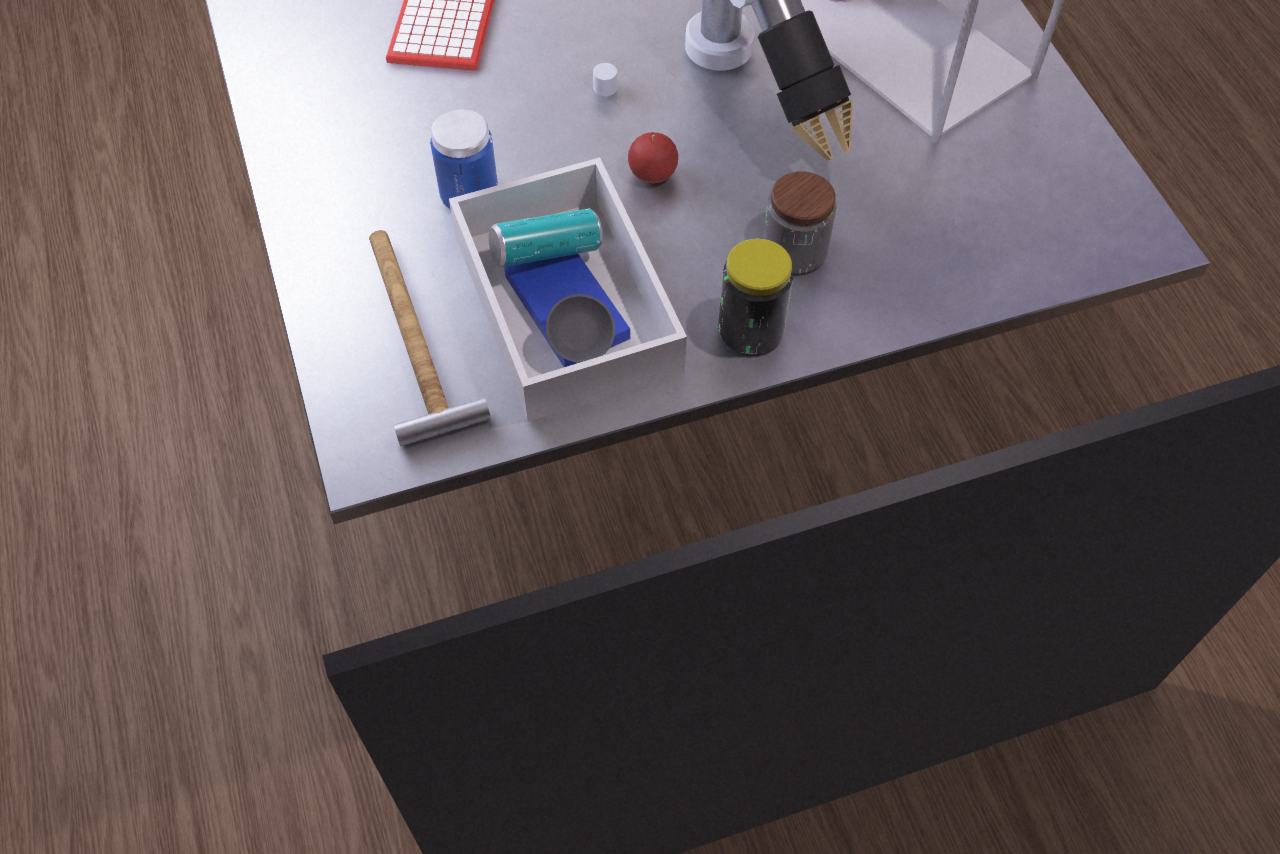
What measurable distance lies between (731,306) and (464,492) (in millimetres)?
935

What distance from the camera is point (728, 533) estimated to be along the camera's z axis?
1154mm

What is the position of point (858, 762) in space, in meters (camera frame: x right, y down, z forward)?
(0.316, 0.486, 1.906)

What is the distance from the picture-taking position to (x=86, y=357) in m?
2.49

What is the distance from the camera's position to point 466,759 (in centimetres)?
135.4

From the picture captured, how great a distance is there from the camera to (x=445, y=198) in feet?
5.61

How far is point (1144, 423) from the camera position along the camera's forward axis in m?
1.22

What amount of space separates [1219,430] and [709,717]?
2.055ft

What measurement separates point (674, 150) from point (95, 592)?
1.27m

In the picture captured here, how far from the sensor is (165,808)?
6.698 ft

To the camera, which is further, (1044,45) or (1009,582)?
(1044,45)

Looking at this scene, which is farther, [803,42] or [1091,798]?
[1091,798]

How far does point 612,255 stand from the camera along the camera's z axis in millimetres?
1688

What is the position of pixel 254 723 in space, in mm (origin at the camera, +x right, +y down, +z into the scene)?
(-619, 476, 2114)

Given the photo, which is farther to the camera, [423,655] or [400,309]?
[400,309]

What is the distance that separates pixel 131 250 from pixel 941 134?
5.419 ft

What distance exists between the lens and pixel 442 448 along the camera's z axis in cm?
153.8
